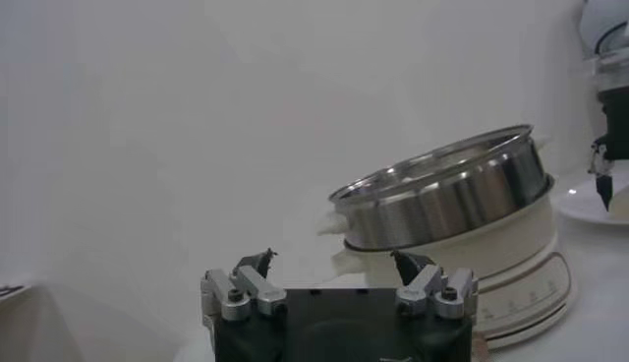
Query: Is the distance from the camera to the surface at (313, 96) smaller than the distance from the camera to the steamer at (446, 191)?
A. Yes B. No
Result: B
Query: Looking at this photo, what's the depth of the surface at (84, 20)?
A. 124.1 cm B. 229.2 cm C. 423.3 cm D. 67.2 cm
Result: D
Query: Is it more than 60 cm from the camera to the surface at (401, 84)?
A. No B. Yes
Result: B
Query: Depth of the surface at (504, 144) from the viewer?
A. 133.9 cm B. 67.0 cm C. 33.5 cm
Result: C
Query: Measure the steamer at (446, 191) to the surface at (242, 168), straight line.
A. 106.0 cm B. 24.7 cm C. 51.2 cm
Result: C
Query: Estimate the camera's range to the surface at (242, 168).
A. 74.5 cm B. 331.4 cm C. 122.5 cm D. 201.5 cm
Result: A
